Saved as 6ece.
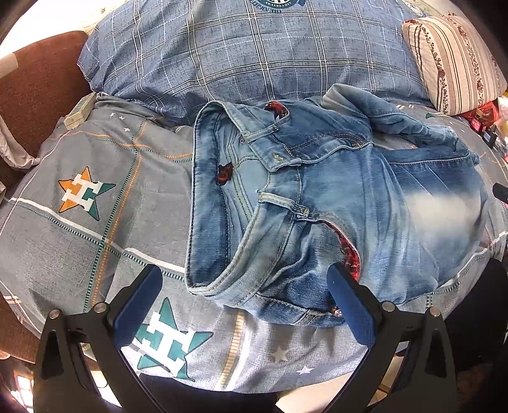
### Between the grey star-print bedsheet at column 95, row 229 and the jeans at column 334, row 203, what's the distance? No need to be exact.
275 mm.

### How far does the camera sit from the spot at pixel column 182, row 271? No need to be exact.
184 mm.

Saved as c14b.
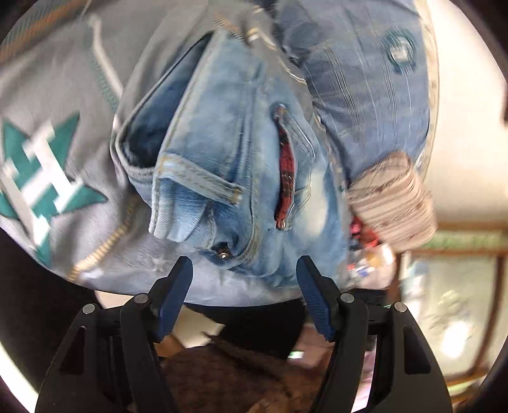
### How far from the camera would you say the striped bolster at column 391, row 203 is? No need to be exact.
632 mm.

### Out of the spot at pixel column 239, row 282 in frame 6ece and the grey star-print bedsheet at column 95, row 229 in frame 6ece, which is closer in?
The spot at pixel column 239, row 282 in frame 6ece.

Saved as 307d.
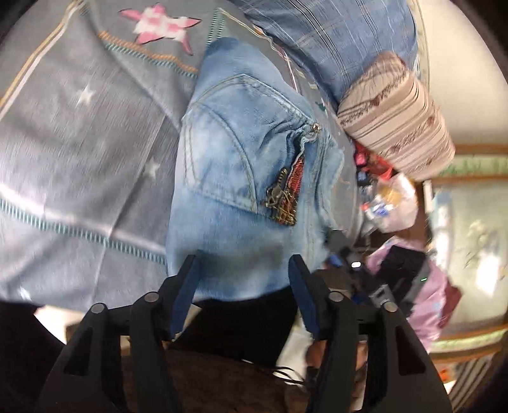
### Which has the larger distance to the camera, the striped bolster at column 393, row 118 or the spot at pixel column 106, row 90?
The striped bolster at column 393, row 118.

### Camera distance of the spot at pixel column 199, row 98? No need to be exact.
135 mm.

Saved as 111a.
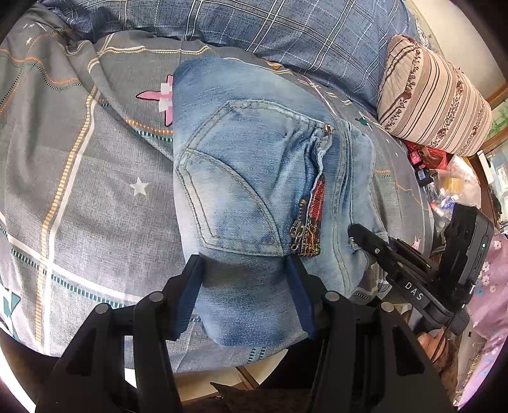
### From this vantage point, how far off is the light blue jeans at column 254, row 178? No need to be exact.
130 mm.

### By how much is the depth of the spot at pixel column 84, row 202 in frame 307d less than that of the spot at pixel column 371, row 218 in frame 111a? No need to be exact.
83 mm.

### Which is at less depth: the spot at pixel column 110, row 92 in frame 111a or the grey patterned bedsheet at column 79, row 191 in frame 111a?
The grey patterned bedsheet at column 79, row 191 in frame 111a.

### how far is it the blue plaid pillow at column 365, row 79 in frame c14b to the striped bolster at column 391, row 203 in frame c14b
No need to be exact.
490 mm.

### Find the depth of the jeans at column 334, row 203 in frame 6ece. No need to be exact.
173 mm.

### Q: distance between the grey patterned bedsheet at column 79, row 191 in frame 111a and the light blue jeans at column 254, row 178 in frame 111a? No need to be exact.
155 mm.

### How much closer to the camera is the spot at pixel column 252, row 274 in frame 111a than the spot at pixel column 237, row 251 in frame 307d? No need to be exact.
23 mm.

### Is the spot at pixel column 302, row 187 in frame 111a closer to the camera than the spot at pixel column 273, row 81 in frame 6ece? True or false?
True.

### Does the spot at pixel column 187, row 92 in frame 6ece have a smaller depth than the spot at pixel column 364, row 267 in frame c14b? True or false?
True.

